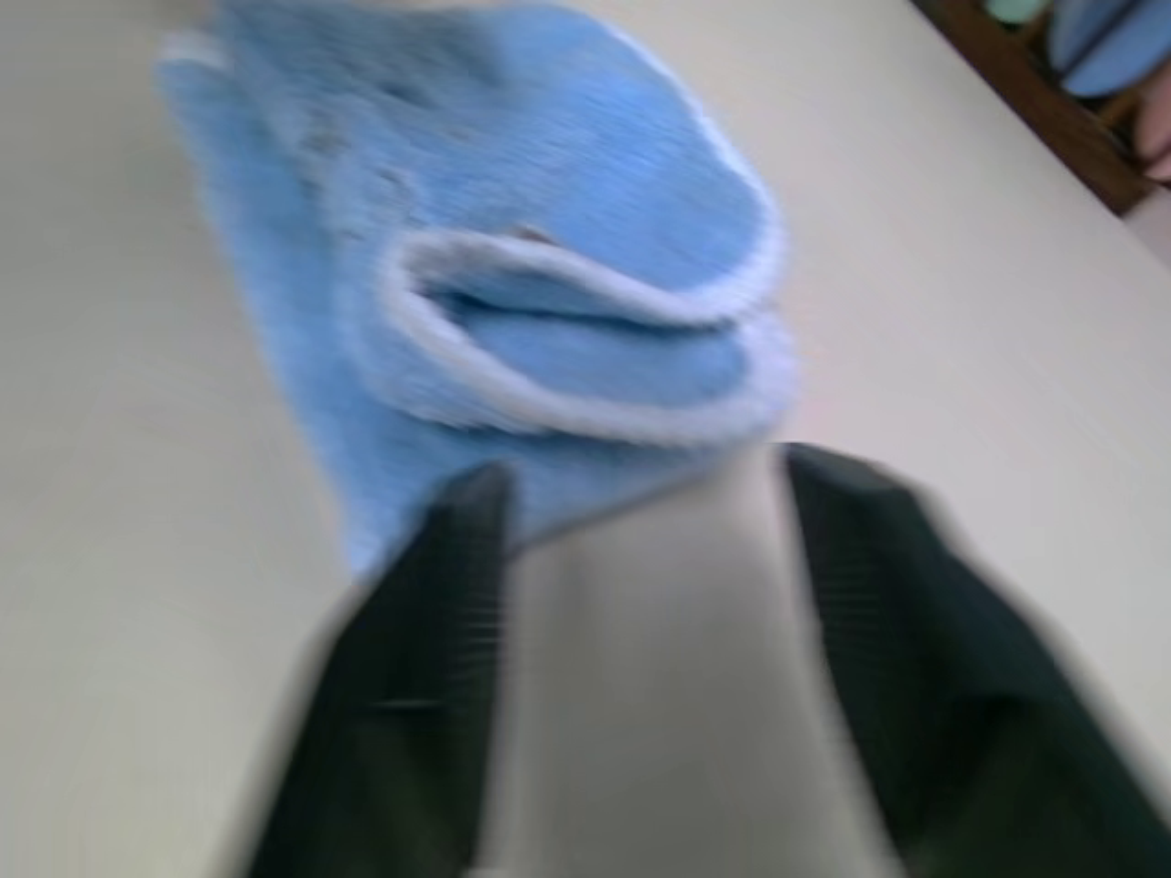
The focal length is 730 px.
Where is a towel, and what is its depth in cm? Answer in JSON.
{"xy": [505, 255], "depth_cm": 13.0}
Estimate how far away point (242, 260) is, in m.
0.149
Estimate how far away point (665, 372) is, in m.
0.143
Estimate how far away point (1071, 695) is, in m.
0.065
